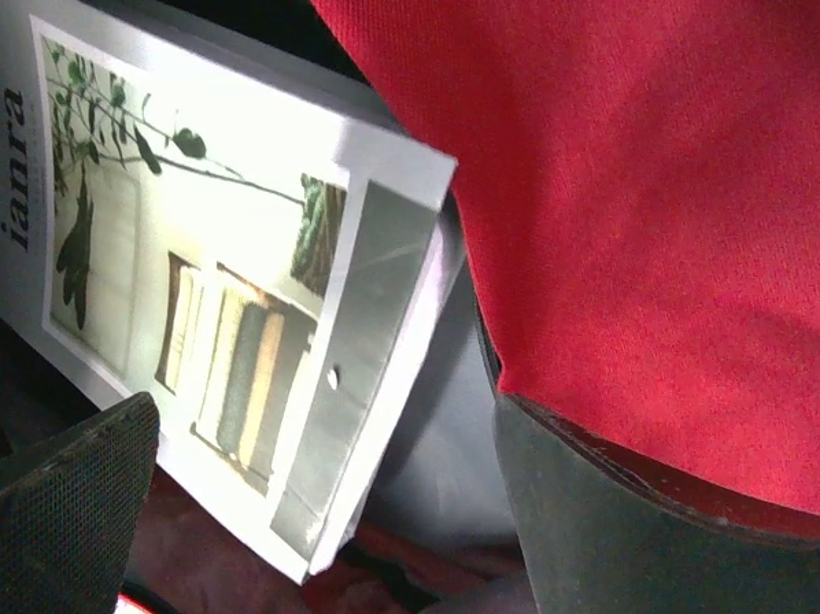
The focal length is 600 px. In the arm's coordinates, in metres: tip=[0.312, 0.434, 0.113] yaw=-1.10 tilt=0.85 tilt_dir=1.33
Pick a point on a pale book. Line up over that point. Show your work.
Pale book: at (196, 302)
Going straight down, the gripper lands at: (397, 370)
Gap right in the picture ≈ -0.078 m
Gap up in the picture ≈ 0.008 m
Picture right, in the arm's axes = (cos(yaw), sin(yaw)) = (cos(-1.10), sin(-1.10)) = (0.454, -0.891)
Picture up, in the arm's axes = (-sin(yaw), cos(yaw)) = (0.891, 0.454)
Move = gap right × picture right + gap up × picture up = -0.078 × (0.454, -0.891) + 0.008 × (0.891, 0.454) = (-0.028, 0.073) m
Target = tip + move = (0.312, 0.434) + (-0.028, 0.073) = (0.284, 0.507) m
Distance to move = √((-0.028)² + 0.073²) = 0.078 m
Lined up before moving (within 0.02 m)? 0.078 ≥ 0.02, so no
